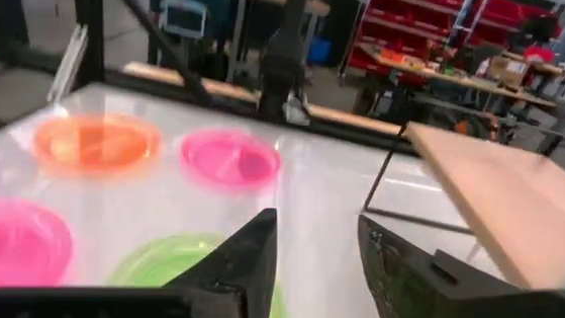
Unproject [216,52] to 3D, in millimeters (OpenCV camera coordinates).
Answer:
(-541, -875, 2688)

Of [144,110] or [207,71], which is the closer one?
[144,110]

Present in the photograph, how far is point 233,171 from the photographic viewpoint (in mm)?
479

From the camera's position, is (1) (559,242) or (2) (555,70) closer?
(1) (559,242)

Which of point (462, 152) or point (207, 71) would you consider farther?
point (207, 71)

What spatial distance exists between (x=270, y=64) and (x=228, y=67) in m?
2.197

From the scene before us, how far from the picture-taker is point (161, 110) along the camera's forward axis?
594mm

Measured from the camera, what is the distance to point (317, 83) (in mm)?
3732

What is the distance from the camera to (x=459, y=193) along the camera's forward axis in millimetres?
277

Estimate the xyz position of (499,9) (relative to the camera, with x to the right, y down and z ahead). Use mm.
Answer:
(2338, -1605, 3515)

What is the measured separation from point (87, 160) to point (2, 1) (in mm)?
2818

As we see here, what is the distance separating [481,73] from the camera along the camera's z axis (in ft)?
10.138

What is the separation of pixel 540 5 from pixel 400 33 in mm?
1638

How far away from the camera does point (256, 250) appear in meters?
0.074

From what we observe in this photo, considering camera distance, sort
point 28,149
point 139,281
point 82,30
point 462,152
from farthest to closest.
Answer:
point 82,30 > point 28,149 > point 462,152 > point 139,281

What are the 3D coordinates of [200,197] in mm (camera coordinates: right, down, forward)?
(-104, 50, 414)

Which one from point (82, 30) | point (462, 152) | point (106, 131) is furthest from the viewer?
point (82, 30)

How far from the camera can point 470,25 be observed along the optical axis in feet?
11.928

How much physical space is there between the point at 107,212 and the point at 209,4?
232.7 centimetres

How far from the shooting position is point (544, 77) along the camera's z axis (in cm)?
319.8

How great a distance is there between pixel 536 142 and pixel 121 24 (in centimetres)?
457.8

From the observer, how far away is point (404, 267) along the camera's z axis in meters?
0.072

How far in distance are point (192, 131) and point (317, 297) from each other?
1.151 ft
